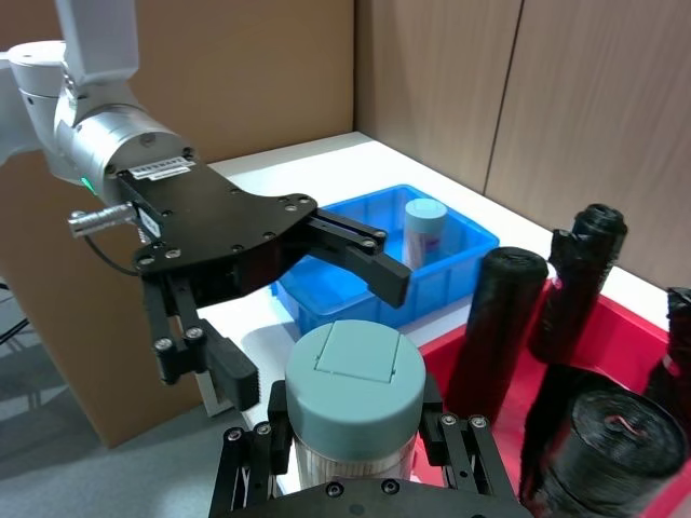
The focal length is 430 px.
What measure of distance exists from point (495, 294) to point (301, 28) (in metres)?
0.69

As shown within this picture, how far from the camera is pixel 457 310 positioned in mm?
487

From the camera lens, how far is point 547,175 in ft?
1.96

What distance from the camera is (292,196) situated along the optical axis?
0.696ft

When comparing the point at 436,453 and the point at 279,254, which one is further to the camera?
the point at 279,254

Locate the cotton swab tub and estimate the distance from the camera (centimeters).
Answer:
(355, 390), 13.0 centimeters

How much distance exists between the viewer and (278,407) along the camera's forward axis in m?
0.14

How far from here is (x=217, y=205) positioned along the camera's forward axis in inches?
7.89

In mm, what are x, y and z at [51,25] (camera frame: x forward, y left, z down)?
(581, 402, -323)

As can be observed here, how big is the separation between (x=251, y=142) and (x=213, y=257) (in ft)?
2.38

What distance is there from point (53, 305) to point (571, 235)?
83.4 cm

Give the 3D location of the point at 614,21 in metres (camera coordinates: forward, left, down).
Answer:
(0.472, -0.304, -0.267)

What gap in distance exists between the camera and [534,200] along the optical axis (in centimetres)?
63.0

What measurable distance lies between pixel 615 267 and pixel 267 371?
46.5cm

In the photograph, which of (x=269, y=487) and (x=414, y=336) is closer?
(x=269, y=487)

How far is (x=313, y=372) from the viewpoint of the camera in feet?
0.44

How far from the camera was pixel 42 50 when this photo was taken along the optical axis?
10.26 inches

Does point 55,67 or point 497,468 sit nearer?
point 497,468
